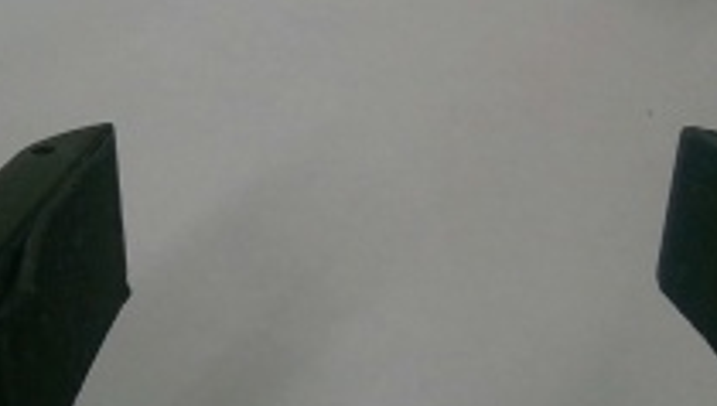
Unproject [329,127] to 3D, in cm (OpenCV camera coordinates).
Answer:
(-0.8, -2.1, 20.6)

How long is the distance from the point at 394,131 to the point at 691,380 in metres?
0.103

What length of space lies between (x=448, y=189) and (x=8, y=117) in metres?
0.117

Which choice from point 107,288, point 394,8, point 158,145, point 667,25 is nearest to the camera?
point 107,288

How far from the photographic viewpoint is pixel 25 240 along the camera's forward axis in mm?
74

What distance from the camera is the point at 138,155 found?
0.605ft

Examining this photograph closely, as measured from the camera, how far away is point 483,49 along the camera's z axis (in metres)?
0.241

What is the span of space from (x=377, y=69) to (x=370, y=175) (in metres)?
0.039

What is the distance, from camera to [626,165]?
9.20 inches

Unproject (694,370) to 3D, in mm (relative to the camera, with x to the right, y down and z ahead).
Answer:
(89, 44, 203)

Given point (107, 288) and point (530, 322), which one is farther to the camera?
point (530, 322)

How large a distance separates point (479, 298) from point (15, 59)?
0.447ft

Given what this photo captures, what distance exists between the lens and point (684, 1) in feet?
0.946

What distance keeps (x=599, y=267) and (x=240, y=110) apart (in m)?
0.108

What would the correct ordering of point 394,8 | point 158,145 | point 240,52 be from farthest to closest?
point 394,8
point 240,52
point 158,145

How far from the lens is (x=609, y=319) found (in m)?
0.203

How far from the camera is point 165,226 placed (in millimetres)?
177

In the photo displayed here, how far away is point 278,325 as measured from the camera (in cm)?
17.4

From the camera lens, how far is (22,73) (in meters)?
0.185

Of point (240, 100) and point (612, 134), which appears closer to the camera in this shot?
point (240, 100)

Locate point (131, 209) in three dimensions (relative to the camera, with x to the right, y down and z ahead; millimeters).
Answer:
(-55, 2, 177)

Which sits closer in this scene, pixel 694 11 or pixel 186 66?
pixel 186 66

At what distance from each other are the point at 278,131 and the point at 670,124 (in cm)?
13.5
